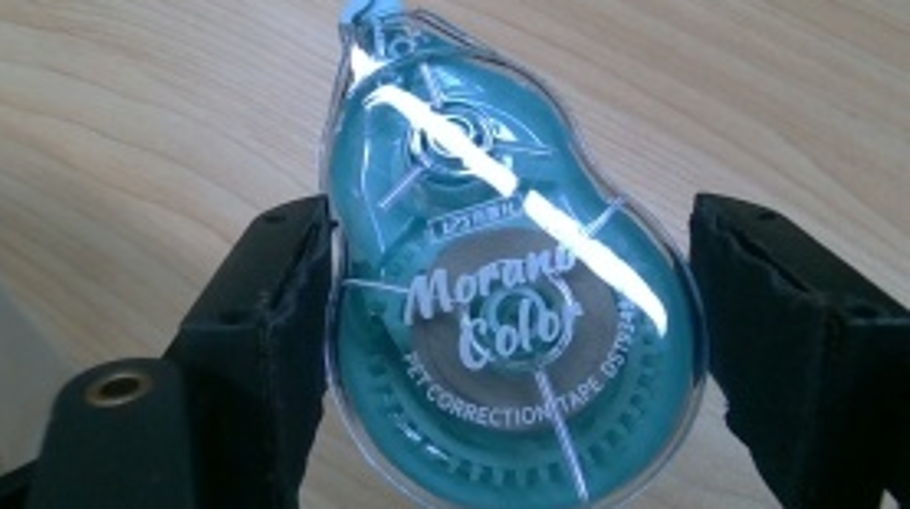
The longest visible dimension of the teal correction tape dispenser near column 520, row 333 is 5.7 cm.
